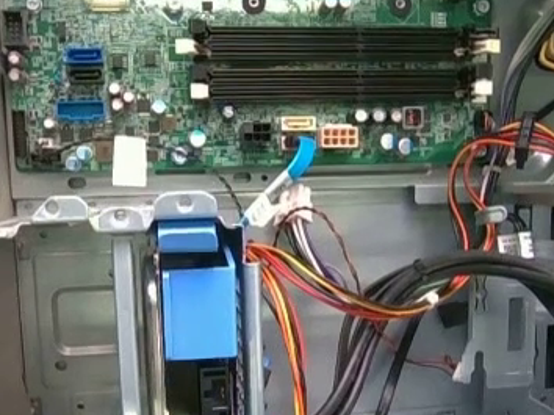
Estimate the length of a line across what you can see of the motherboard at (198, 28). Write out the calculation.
Actual size ≈ 24.5 cm
Edges: (2, 28), (489, 28)
Size in pixels = 489 − 2 = 487 px
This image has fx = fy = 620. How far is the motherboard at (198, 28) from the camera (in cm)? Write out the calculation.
Distance = focal length × actual size / size in pixels = 620 × 24.5 / 487 = 31.2 cm
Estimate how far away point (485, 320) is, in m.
0.30
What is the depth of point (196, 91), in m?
0.29
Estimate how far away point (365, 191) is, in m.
0.34
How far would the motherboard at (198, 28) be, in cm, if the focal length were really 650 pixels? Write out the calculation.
Distance = focal length × actual size / size in pixels = 650 × 24.5 / 487 = 32.7 cm
